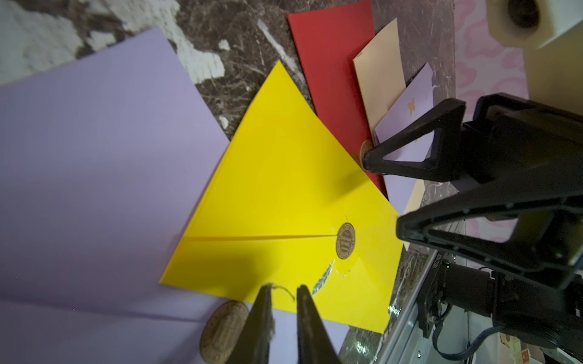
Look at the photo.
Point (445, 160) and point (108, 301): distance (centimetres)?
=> Approx. 21.3 cm
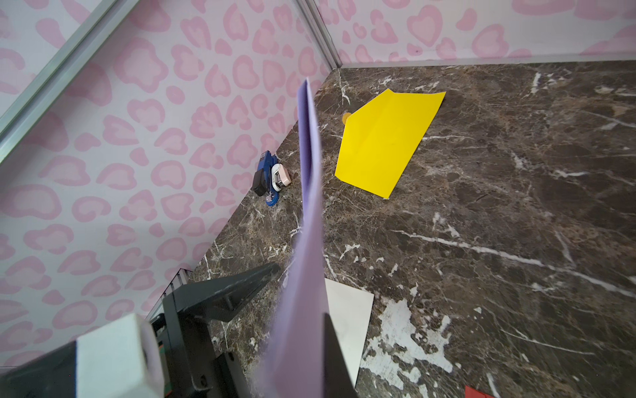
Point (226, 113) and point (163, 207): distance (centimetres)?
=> Approx. 26.9 cm
